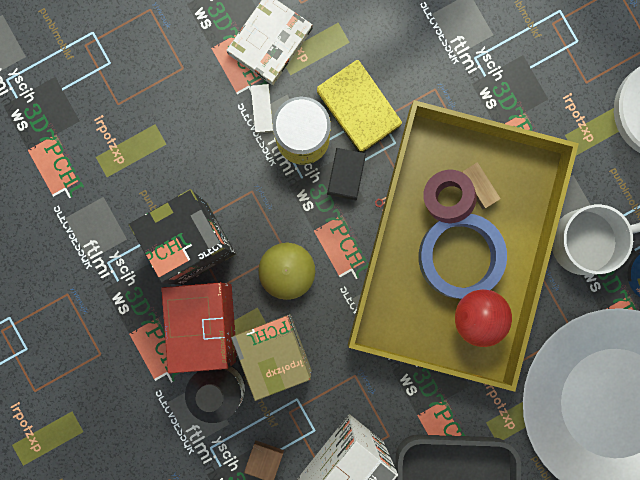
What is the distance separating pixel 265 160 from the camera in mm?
1555

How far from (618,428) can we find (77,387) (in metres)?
0.66

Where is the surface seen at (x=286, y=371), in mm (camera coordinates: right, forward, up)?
(-36, 1354, -141)

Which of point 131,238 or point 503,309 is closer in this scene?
point 503,309

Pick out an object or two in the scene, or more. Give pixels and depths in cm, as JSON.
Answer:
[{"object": "bottle", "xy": [215, 394], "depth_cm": 139.7}, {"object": "block", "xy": [262, 109], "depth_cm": 154.2}]

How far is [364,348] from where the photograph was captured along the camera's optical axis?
147.1 centimetres

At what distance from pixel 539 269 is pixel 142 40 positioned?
56.0cm

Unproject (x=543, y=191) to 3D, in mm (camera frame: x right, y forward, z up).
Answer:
(275, 1551, 60)

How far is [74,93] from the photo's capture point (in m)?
1.56

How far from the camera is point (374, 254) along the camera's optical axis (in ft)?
4.84

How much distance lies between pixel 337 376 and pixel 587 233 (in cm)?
35.3

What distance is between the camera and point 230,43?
1562 millimetres

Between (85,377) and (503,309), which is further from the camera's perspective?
(85,377)

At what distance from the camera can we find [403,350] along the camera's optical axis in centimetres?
154.2

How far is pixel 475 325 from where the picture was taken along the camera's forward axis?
56.89 inches

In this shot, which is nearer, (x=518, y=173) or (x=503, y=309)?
(x=503, y=309)

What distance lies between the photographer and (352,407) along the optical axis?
1542mm

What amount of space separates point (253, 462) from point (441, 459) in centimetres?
22.9
